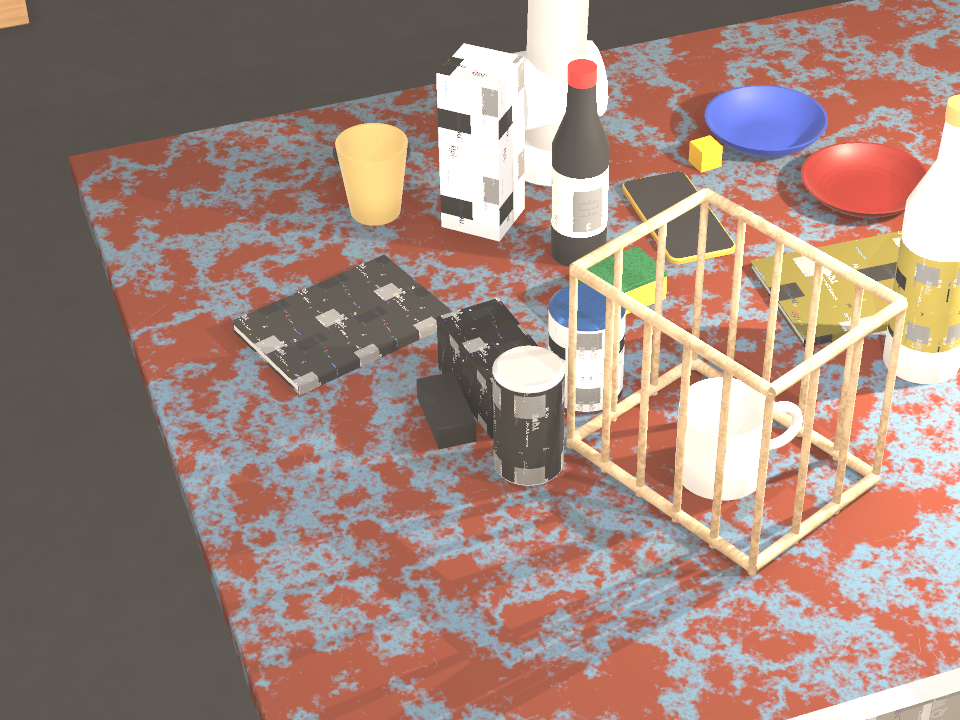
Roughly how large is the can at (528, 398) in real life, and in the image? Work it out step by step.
Actual size ~ 13.3 cm
Endpoints: (528, 346), (528, 485)
Apparent size = 485 - 346 = 139 px
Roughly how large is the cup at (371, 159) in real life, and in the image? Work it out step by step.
Actual size ~ 11.2 cm
Endpoints: (371, 123), (371, 224)
Apparent size = 224 - 123 = 101 px
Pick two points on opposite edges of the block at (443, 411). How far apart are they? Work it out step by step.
Actual size ~ 4.3 cm
Endpoints: (426, 419), (466, 401)
Apparent size = sqrt((466 - 426)**2 + (419 - 401)**2) = 44 px
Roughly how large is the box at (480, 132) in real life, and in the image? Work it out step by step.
Actual size ~ 20.8 cm
Endpoints: (480, 47), (480, 236)
Apparent size = 236 - 47 = 189 px
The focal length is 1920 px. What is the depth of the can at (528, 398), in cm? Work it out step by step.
Depth = focal length * actual size / apparent size = 1920 * 13.3 / 139 = 183.7 cm
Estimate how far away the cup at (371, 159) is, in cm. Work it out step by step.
Depth = focal length * actual size / apparent size = 1920 * 11.2 / 101 = 212.9 cm
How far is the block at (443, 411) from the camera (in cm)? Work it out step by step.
Depth = focal length * actual size / apparent size = 1920 * 4.3 / 44 = 187.6 cm
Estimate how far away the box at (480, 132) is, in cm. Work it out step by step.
Depth = focal length * actual size / apparent size = 1920 * 20.8 / 189 = 211.3 cm
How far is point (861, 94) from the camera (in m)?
2.327
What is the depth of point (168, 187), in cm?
219.5
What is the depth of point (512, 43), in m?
3.828
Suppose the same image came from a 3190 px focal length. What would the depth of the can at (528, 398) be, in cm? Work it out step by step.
Depth = focal length * actual size / apparent size = 3190 * 13.3 / 139 = 305.2 cm
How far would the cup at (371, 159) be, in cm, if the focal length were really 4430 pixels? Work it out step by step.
Depth = focal length * actual size / apparent size = 4430 * 11.2 / 101 = 491.2 cm
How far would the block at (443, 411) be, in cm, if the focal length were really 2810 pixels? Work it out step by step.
Depth = focal length * actual size / apparent size = 2810 * 4.3 / 44 = 274.6 cm
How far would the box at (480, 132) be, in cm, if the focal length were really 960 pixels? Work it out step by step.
Depth = focal length * actual size / apparent size = 960 * 20.8 / 189 = 105.7 cm
